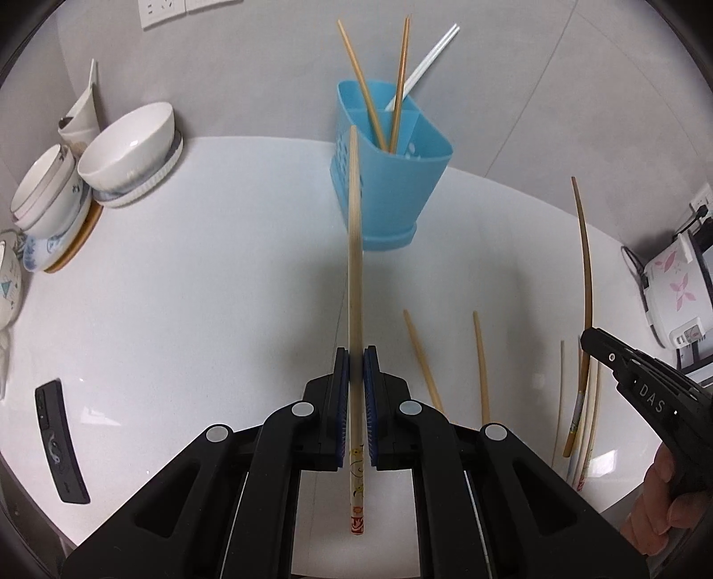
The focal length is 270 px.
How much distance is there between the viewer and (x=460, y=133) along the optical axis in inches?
12.90

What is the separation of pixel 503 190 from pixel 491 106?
15.6cm

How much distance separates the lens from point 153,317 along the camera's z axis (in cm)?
24.2

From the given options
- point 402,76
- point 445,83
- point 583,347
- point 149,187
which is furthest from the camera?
point 149,187

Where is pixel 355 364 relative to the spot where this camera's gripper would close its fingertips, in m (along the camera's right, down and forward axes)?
(0.001, -0.002, -0.007)

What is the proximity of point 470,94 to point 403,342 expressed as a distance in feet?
1.071

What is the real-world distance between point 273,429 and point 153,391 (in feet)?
0.778

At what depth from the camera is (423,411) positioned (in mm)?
78

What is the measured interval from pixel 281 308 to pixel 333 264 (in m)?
0.074

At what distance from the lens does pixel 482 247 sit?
0.330m

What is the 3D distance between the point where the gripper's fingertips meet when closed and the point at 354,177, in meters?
0.103

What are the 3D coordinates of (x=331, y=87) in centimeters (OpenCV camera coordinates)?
(-2.9, -27.4, 28.9)

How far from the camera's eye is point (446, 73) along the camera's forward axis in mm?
247

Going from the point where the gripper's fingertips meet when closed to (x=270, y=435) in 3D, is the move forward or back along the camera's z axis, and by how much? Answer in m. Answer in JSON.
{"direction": "back", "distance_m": 0.064}

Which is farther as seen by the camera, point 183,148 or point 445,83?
point 183,148

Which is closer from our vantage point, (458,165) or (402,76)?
(402,76)

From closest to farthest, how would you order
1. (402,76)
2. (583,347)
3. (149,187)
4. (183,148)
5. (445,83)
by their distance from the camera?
(583,347) → (402,76) → (445,83) → (149,187) → (183,148)

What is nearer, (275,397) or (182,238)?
(275,397)

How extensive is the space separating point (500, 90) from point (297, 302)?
370 mm

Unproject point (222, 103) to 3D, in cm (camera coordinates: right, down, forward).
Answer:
(-20.1, -29.0, 30.8)

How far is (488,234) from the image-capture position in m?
0.341

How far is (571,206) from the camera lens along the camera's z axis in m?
0.385

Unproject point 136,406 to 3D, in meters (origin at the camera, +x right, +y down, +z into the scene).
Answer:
(-0.227, 0.118, 0.201)

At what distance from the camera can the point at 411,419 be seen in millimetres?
74

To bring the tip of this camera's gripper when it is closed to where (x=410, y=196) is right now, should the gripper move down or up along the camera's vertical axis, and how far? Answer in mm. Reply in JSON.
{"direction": "up", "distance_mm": 121}

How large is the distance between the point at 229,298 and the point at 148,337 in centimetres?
10.6

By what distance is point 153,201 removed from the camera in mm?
305
